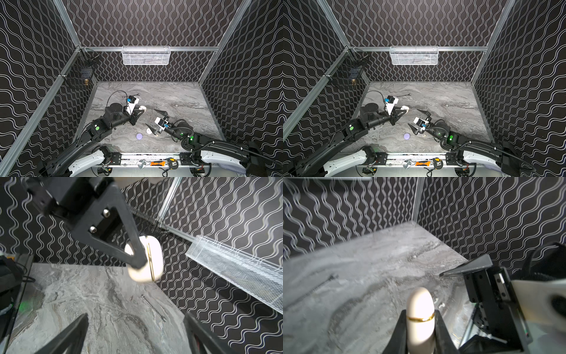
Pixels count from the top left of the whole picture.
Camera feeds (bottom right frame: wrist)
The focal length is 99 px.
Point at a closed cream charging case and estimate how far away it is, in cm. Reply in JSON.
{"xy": [420, 299], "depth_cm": 7.3}
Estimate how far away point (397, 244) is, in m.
0.64
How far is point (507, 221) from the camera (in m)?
0.51
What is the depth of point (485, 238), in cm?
61.1
